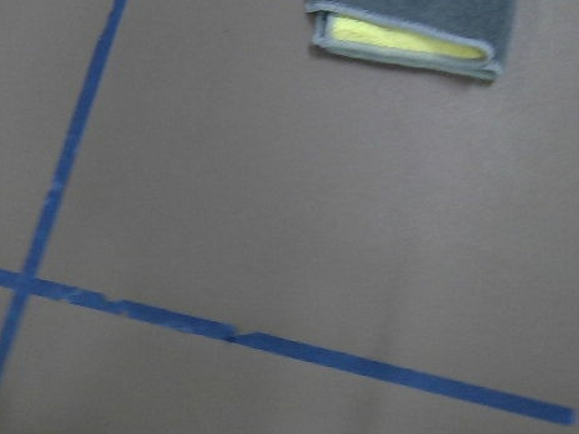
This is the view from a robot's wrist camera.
Operator: Camera-to-point (124, 89) range?
Robot: Roughly 14.2 inches from the viewpoint.
Operator: Point (143, 257) to point (392, 296), how far?
Robot: Estimated: 5.8 inches.
Operator: Judge whether point (143, 257) lies more than 6 inches away from the camera. Return a boolean.
Robot: true
Operator: the depth at point (392, 296)?
Robot: 13.1 inches or so.
Operator: Estimate, in the real 3D scene, the distance from point (413, 190) to point (231, 61).
Robot: 5.5 inches or so.
Operator: What's the depth to point (423, 32)?
Robot: Maybe 14.1 inches.
Operator: Tell me the distance between the camera and point (344, 37).
Robot: Maybe 14.4 inches.
Operator: Can you measure point (124, 89) to point (344, 37)?
Robot: Somewhere around 5.6 inches.
